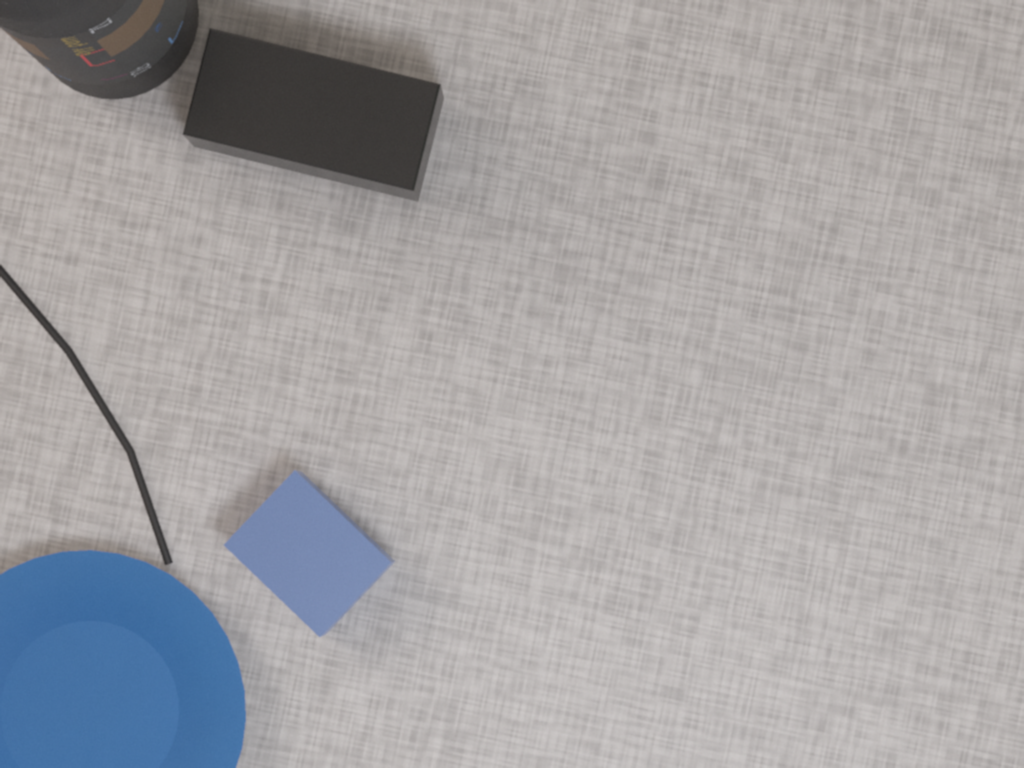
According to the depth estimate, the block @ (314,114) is 1.14 m from the camera.
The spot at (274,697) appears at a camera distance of 1.16 m.
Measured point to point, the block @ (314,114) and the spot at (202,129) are 0.05 m apart.
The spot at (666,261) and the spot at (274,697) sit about 0.26 m from each other.
